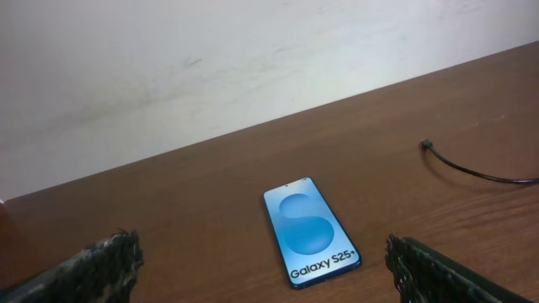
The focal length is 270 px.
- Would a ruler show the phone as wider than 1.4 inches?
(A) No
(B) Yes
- (B)
